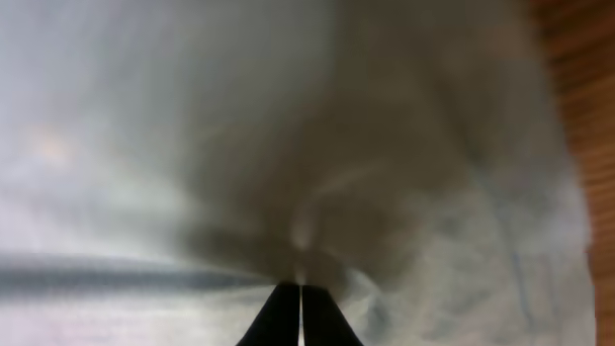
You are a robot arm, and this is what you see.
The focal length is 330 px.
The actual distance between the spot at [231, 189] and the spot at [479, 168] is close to 5.3 cm.
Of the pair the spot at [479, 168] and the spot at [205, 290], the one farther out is the spot at [205, 290].
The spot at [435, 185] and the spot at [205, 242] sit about 5.8 cm from each other.
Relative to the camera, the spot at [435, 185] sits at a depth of 6.9 cm.
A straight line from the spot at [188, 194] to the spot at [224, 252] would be 1.9 cm long.
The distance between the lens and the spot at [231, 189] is 7.6 cm.
